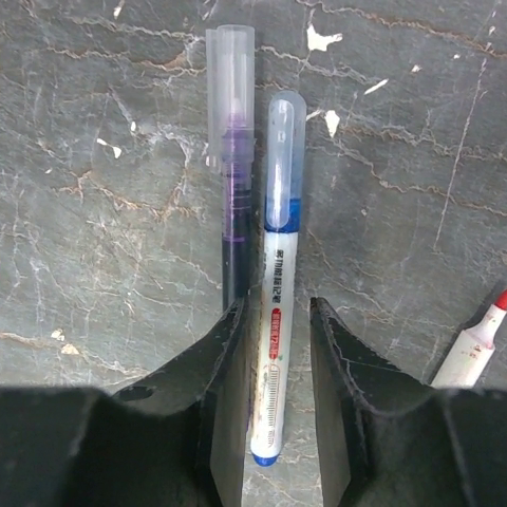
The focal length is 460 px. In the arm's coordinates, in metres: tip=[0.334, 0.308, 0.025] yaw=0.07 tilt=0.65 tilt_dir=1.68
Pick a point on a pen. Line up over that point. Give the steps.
Pen: at (286, 115)
Going straight down, the gripper lands at: (281, 302)
Gap right in the picture ≈ 0.002 m
Gap up in the picture ≈ 0.060 m
Picture right, in the arm's axes = (cos(yaw), sin(yaw)) = (cos(0.07), sin(0.07)) = (0.998, 0.070)
Picture up, in the arm's axes = (-sin(yaw), cos(yaw)) = (-0.070, 0.998)
Move = gap right · picture right + gap up · picture up = 0.002 · (0.998, 0.070) + 0.060 · (-0.070, 0.998) = (-0.002, 0.060) m
New position = tip + move = (0.334, 0.308) + (-0.002, 0.060) = (0.332, 0.368) m
Distance to move = √((-0.002)² + 0.060²) = 0.060 m
Lined up before the move (within 0.02 m)? 0.060 ≥ 0.02, so no
